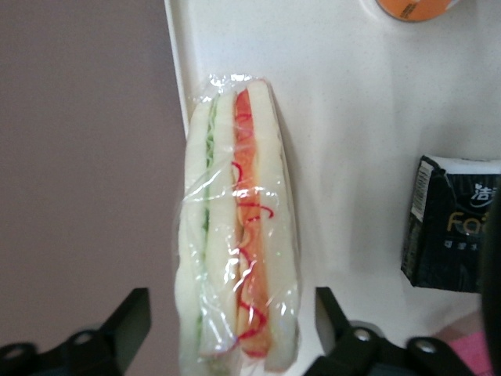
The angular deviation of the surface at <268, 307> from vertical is 54°.
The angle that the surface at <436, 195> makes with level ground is 19°.
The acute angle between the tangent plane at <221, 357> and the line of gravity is 78°.
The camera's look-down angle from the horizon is 74°.
